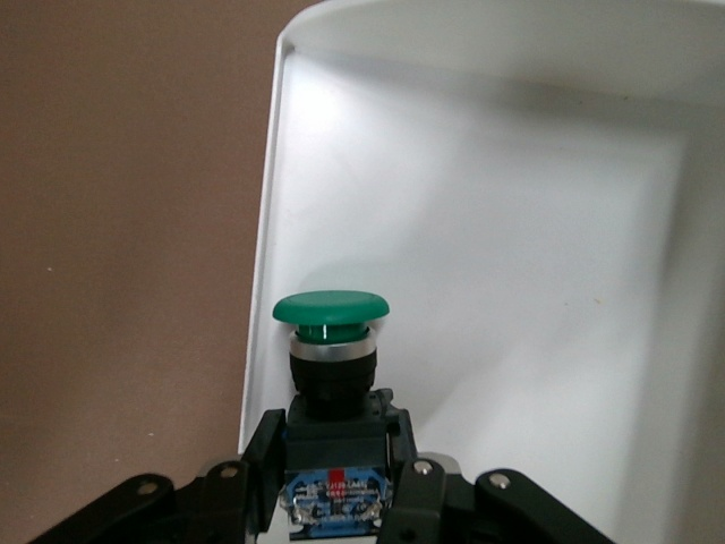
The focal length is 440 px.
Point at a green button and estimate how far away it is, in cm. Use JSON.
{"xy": [325, 316], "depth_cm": 13.2}
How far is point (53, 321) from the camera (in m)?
0.24
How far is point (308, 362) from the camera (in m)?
0.13
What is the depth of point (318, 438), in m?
0.13
